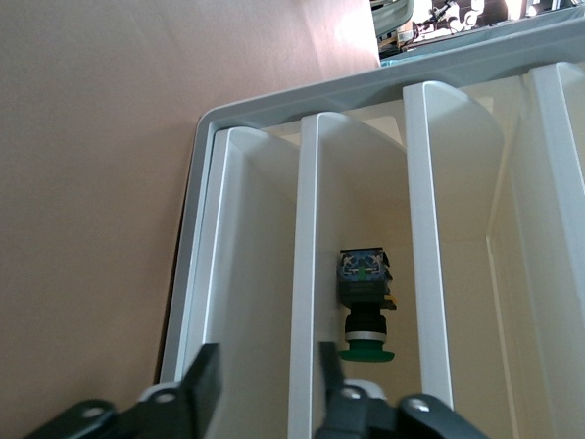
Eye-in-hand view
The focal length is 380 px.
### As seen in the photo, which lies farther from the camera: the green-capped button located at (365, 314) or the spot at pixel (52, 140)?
That's the green-capped button located at (365, 314).

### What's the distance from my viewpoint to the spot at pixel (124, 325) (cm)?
I'd estimate 20 cm.

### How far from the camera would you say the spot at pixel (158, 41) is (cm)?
The spot at pixel (158, 41) sits about 24 cm away.

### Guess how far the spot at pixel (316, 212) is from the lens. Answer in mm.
I'd estimate 233 mm.

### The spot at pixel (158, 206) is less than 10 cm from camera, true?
Nope.

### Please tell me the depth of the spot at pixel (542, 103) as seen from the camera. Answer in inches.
Maybe 8 in.

